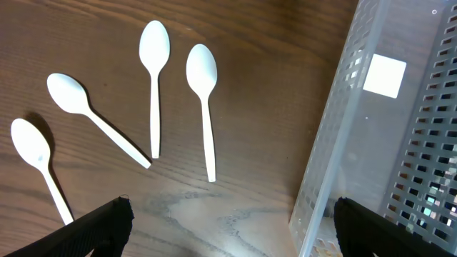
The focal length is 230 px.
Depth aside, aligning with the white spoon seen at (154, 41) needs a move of 92 mm to the left and 44 mm up.
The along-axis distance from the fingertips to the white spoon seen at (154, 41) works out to 227 mm.
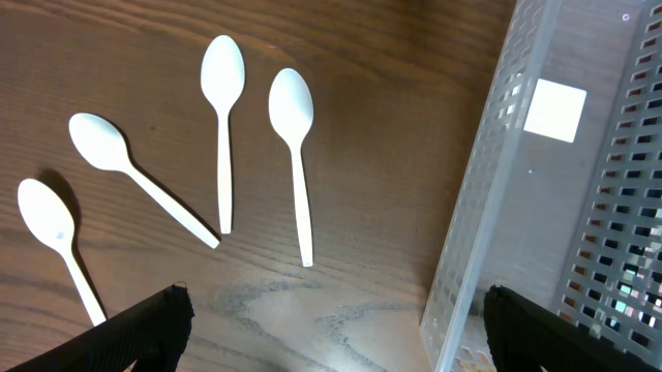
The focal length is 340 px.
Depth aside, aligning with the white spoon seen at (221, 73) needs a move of 94 mm to the left and 33 mm up.
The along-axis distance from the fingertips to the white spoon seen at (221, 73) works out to 224 mm.
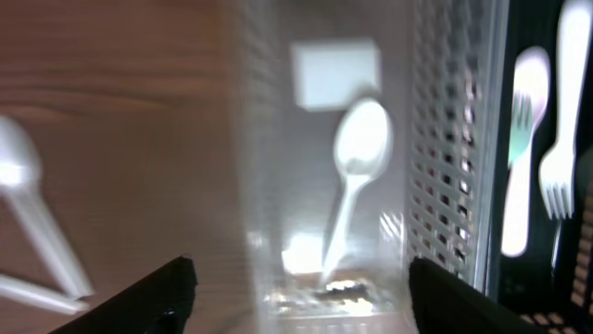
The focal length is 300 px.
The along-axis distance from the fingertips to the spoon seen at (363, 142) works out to 155 mm.
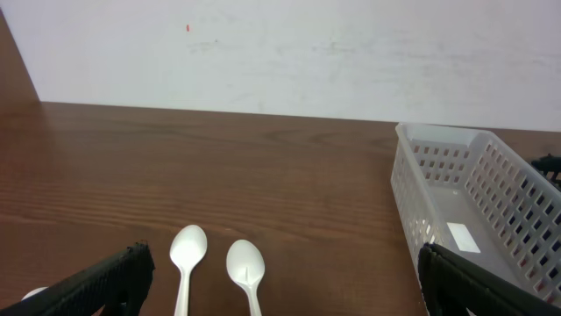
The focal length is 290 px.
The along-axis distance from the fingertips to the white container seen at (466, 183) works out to 255 mm.
